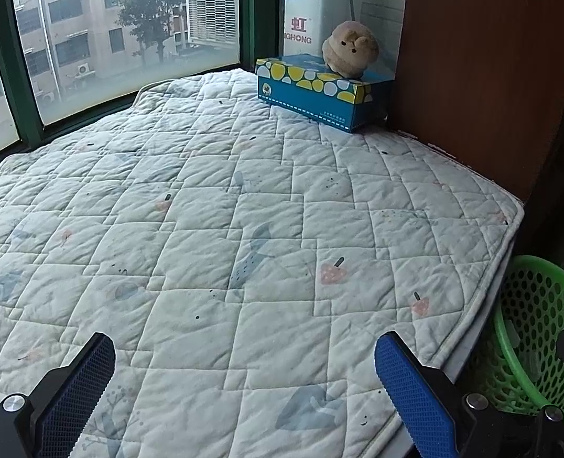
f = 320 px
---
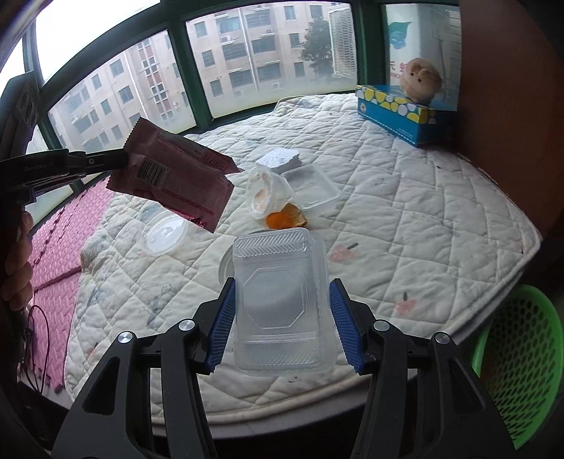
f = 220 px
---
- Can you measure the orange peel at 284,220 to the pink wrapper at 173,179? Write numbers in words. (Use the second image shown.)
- five inches
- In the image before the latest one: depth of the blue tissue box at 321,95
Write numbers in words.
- twenty inches
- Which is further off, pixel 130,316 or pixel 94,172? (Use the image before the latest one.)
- pixel 94,172
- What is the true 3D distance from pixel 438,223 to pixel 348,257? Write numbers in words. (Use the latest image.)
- five inches
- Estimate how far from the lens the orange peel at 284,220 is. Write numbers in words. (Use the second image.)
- ten inches
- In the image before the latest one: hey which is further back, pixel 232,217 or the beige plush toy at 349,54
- the beige plush toy at 349,54
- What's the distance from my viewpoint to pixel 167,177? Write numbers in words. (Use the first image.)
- sixteen inches
